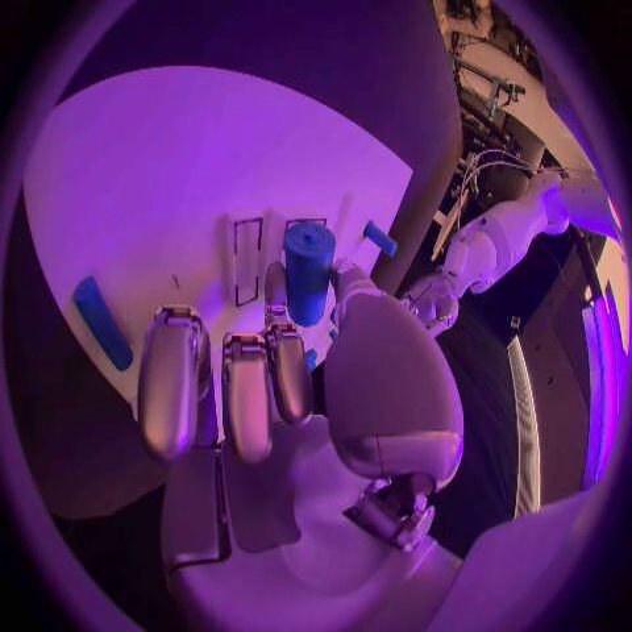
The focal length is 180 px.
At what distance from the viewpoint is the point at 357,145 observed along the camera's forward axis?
13.1 centimetres

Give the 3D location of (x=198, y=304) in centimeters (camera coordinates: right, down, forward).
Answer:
(-8.2, -0.6, 11.3)

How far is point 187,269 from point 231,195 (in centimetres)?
4.5

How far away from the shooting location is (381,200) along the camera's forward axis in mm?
208

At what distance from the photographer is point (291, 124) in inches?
3.43

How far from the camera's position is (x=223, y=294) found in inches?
4.94

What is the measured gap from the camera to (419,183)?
0.897ft

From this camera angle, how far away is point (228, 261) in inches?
4.48

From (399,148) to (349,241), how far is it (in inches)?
4.85

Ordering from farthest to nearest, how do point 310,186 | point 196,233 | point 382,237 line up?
point 382,237 → point 310,186 → point 196,233

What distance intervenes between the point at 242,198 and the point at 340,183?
0.305 feet

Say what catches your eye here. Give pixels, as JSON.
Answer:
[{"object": "blue bar", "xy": [102, 320]}]

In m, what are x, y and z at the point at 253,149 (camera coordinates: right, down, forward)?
(-0.034, -0.077, 0.083)

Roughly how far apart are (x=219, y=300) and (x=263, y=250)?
0.047 m

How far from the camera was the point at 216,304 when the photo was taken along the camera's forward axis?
126 mm

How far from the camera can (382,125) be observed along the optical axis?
0.133 metres

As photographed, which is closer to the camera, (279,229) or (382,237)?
(279,229)

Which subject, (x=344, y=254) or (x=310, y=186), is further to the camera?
(x=344, y=254)
